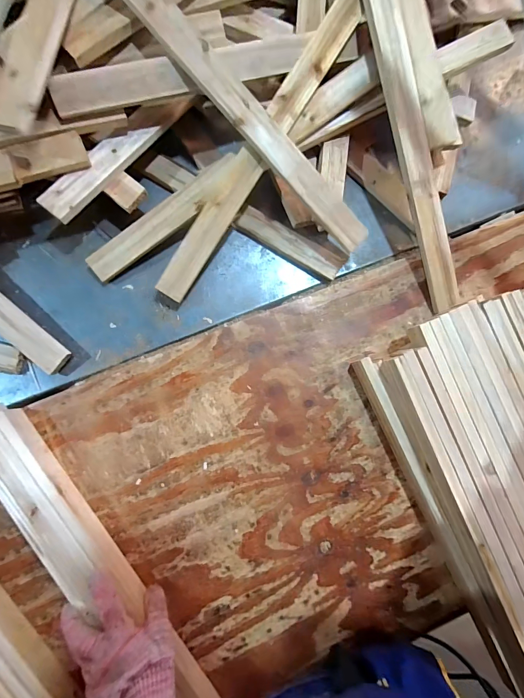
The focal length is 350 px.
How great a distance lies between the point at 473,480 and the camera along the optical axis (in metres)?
0.430

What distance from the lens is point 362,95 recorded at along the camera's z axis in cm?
48.4

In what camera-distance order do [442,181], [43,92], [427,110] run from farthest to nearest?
[442,181]
[427,110]
[43,92]

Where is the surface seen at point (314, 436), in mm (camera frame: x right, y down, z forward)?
(78, 128, 501)

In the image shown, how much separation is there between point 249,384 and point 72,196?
345 mm

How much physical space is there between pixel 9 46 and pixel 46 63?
0.145 ft

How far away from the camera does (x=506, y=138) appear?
1.945 ft

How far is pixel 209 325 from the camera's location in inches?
20.57

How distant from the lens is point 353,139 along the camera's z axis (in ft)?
1.796

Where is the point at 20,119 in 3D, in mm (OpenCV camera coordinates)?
(-270, -256, 394)

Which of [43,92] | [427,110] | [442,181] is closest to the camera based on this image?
[43,92]

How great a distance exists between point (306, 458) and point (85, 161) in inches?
19.73

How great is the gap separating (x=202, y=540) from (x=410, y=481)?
0.308 metres

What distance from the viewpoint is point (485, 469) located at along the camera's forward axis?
433 millimetres

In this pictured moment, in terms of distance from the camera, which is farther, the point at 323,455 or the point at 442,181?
the point at 442,181

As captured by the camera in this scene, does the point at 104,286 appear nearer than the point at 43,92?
No

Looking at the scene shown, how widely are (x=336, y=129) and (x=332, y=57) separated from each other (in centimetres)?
8.4

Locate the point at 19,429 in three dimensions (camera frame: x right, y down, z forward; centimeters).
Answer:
(-31.0, 10.4, 45.3)

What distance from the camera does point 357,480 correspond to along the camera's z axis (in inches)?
19.69

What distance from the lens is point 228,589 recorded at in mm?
476

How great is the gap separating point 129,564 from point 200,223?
0.469 metres

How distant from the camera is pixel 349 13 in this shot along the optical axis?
45.5 cm

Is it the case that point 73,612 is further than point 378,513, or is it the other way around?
point 378,513
